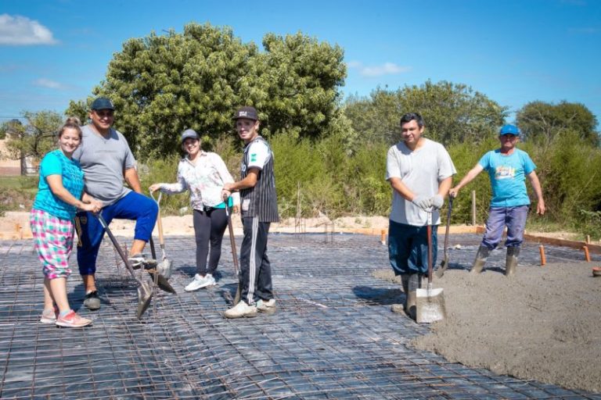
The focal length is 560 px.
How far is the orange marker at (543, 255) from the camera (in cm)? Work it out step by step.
Opposite edges: (541, 244), (543, 265)
True span across the line of sight ≈ 23.0 cm
Span in the image = √((543 − 541)² + (265 − 244)²) = 21 px
Depth = focal length × true span ÷ span in the image = 560 × 23.0 ÷ 21 = 613.3 cm
